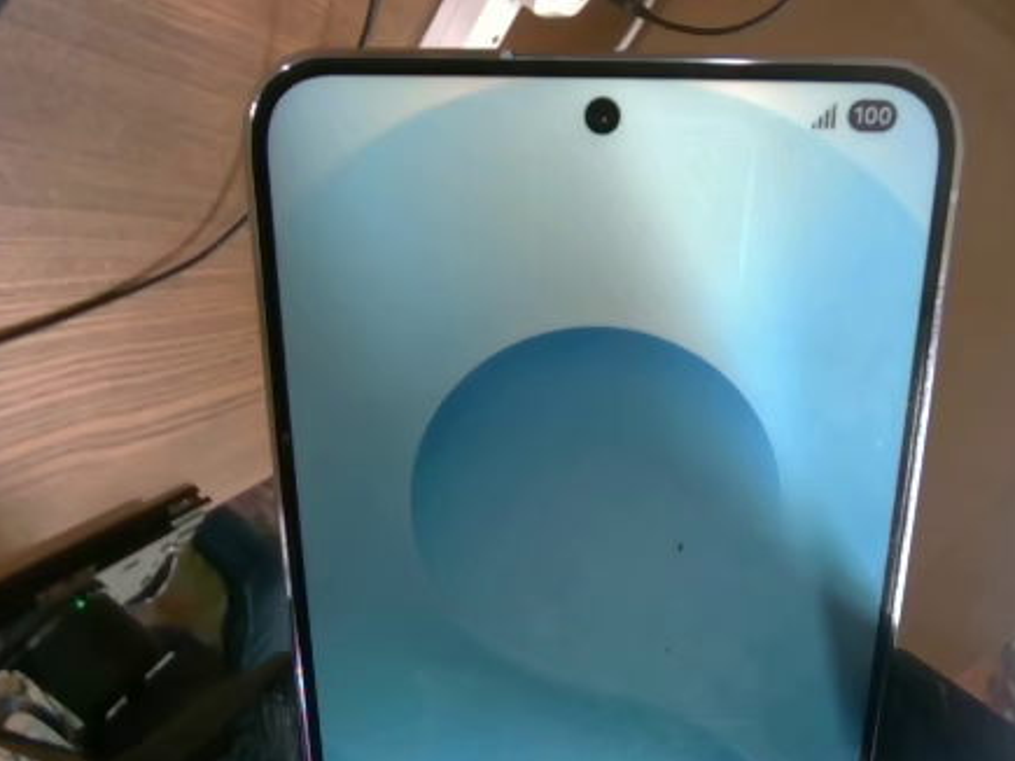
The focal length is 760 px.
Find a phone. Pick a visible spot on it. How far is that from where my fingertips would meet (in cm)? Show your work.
Where the fingertips would meet: at (584, 687), depth: about 9.5 cm
Phone: at (603, 253), depth: about 7.8 cm
Forward = object depth - fingertip depth = 7.8 - 9.5 = -1.7 cm
Right of the fingertips: about 0.2 cm
Down from the fingertips: about -5.1 cm
Straight-line distance = sqrt(forward^2 + right^2 + down^2) = sqrt((-1.7)^2 + 0.2^2 + (-5.1)^2) = 5.4 cm
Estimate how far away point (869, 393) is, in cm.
8.1
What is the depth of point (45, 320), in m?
0.327
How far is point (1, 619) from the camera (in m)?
0.429
